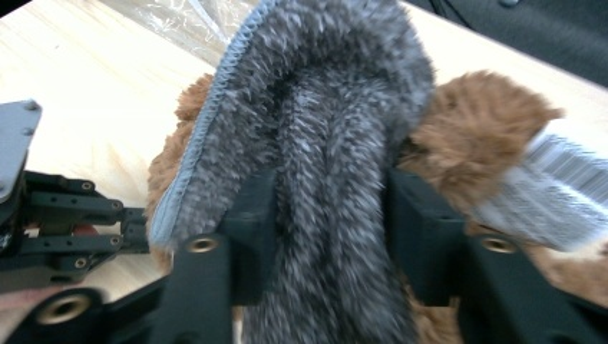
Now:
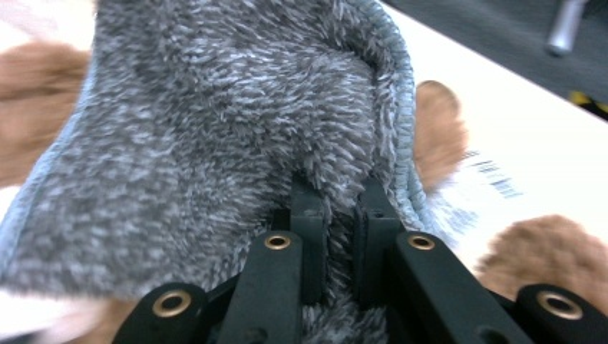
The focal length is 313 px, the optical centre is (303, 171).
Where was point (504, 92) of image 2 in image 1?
out of view
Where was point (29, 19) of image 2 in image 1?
[212, 51]
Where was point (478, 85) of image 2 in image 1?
[590, 112]
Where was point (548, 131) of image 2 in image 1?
out of view
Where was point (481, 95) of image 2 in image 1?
[593, 122]
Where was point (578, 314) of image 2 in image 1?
on the gripper
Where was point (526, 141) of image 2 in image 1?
out of view
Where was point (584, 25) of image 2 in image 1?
out of view
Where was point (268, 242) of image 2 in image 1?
on the gripper
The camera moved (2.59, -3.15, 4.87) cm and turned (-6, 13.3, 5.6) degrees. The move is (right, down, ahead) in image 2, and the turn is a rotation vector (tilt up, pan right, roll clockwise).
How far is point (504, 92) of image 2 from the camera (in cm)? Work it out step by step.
Same point in image 1: out of view, so can't triangulate
Estimated depth ≈ 30.9 cm
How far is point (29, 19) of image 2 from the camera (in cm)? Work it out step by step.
Same point in image 1: (212, 51)
Lens distortion: small
Corrected for the turn = (212, 51) rotated by (6, -13.3, -5.6) degrees = (103, 11)
Parallax in x = 103 - 29 = 74 px
Pixels from centre = 103 - 303 = -200 px
Depth = (focal length * move right - pixels from centre * move ahead) / parallax = (313 * 2.59 - (-200) * 4.87) / 74 = (810.67 - (-974)) / 74 = 1784.67 / 74 = 24.1 cm
